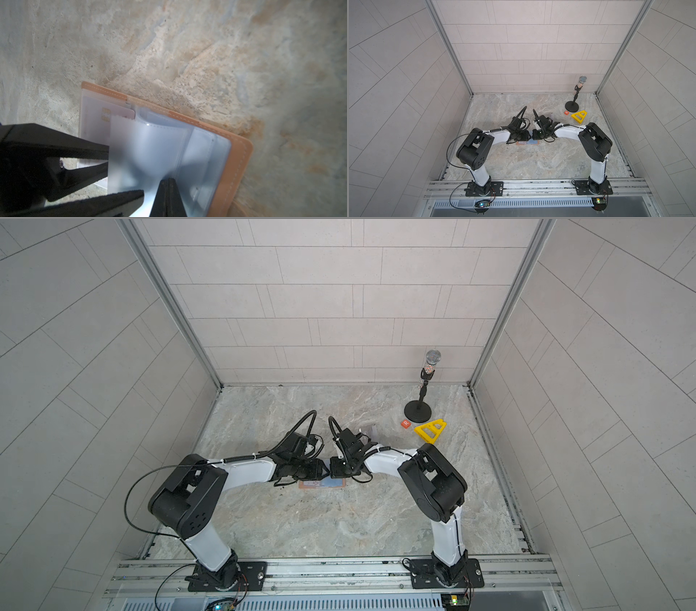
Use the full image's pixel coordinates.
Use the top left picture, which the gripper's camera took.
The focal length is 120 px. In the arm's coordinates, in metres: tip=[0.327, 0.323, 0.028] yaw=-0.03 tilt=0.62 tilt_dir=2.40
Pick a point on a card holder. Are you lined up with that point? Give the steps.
Card holder: pixel (236, 169)
Spot straight below the gripper: (172, 179)
Gap right in the image ≈ 0.047 m
Gap up in the image ≈ 0.020 m
Image right, in the arm's axes = (cos(yaw), sin(yaw)) = (cos(-0.03), sin(-0.03)) = (1.000, -0.030)
Image up, in the arm's axes = (-sin(yaw), cos(yaw)) = (0.030, 1.000)
Move = gap right · image right + gap up · image up = 0.047 · (1.000, -0.030) + 0.020 · (0.030, 1.000) = (0.048, 0.019) m
New position = tip + move = (0.327, 0.323) + (0.048, 0.019) = (0.375, 0.342) m
Distance to move = √(0.048² + 0.019²) = 0.052 m
Lined up (within 0.02 m)? 0.052 ≥ 0.02, so no
